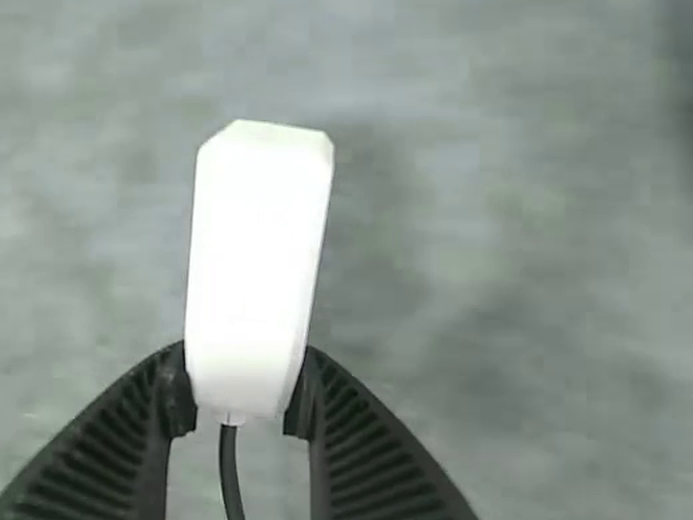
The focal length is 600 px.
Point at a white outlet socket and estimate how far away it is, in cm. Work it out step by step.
Pixel: (255, 270)
Edges: (230, 425), (270, 123)
Apparent size = sqrt((270 - 230)**2 + (425 - 123)**2) = 305 px
Physical size ~ 6.1 cm
Distance = focal length * physical size / apparent size = 600 * 6.1 / 305 = 12.0 cm
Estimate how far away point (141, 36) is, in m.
0.14
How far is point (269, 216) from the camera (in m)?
0.11
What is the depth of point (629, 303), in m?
0.17
